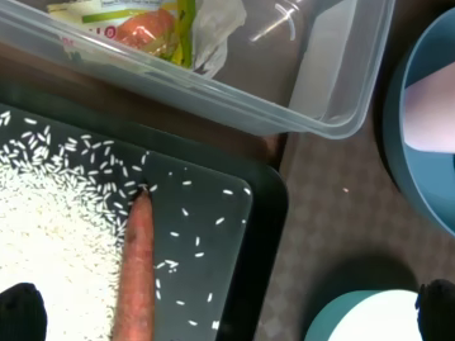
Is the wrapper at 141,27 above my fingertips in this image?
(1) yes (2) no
(1) yes
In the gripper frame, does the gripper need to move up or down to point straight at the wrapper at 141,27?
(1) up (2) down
(1) up
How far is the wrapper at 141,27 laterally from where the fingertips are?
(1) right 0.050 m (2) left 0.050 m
(2) left 0.050 m
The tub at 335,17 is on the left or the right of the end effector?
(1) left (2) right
(2) right
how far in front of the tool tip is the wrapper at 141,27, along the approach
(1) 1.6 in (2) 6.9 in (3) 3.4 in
(2) 6.9 in
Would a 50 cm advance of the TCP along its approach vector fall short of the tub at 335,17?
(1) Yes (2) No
(2) No
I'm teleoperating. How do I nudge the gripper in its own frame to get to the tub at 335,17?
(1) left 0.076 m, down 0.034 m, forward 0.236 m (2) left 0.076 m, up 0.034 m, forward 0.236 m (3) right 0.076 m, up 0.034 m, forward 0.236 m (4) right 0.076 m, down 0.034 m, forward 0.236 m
(3) right 0.076 m, up 0.034 m, forward 0.236 m
